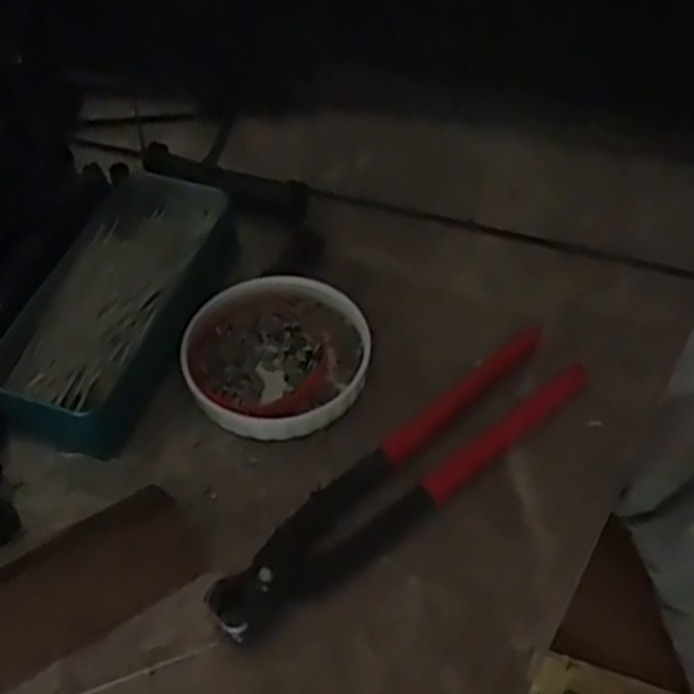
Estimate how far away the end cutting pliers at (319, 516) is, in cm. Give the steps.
Opposite edges: (227, 637), (579, 365)
Real size across the view ~ 19.2 cm
Apparent size = sqrt((579 - 227)**2 + (637 - 365)**2) = 445 px
Focal length ~ 870 px
Distance = focal length * real size / apparent size = 870 * 19.2 / 445 = 37.5 cm
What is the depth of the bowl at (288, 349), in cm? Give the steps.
Opposite edges: (179, 358), (371, 358)
Real size across the view ~ 9.0 cm
Apparent size = 371 - 179 = 192 px
Distance = focal length * real size / apparent size = 870 * 9.0 / 192 = 40.8 cm
